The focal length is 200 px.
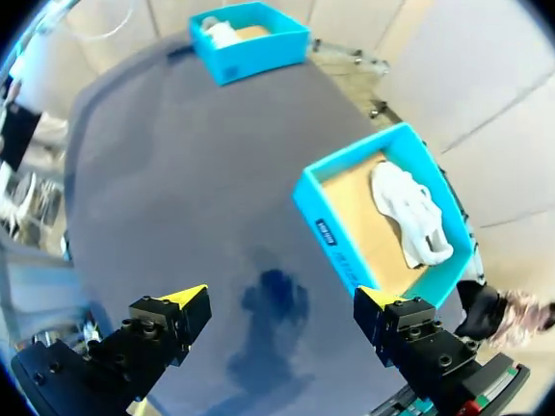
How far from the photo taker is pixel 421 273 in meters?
0.43

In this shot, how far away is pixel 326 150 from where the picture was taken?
0.49 m

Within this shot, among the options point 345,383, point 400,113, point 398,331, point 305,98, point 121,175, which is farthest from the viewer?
point 400,113

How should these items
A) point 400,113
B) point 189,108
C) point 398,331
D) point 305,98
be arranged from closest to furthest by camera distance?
1. point 398,331
2. point 189,108
3. point 305,98
4. point 400,113

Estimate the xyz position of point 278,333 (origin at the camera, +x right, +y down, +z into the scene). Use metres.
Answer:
(0.001, 0.268, 0.374)

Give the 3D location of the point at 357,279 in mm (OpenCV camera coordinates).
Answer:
(144, 128, 327)

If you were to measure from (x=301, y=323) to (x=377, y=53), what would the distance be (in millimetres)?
2670

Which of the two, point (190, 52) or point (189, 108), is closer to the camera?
point (189, 108)

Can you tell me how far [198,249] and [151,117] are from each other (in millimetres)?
424

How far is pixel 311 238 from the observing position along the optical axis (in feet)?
1.42

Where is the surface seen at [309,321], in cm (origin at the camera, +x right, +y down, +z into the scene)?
(6.9, 24.5, 38.6)

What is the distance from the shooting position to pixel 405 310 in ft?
0.22

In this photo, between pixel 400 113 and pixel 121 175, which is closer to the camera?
pixel 121 175

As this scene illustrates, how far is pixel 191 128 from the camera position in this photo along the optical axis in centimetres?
47.4

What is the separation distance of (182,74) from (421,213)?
809mm

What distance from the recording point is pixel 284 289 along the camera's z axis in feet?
1.31

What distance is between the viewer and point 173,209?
1.381ft

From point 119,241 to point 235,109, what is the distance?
0.46 m

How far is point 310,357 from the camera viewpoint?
0.36m

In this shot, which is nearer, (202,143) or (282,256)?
(282,256)

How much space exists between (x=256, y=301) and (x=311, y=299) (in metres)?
0.12

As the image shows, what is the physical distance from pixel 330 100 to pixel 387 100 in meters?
1.36

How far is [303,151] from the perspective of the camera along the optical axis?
0.48m
